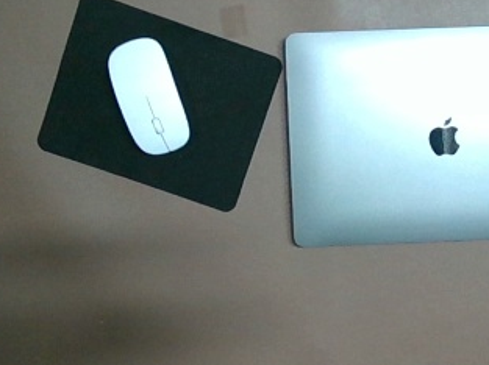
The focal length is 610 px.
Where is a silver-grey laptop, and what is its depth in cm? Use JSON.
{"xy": [436, 133], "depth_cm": 59.7}
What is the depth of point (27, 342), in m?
0.62
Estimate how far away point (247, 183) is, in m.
0.61
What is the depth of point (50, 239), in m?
0.61
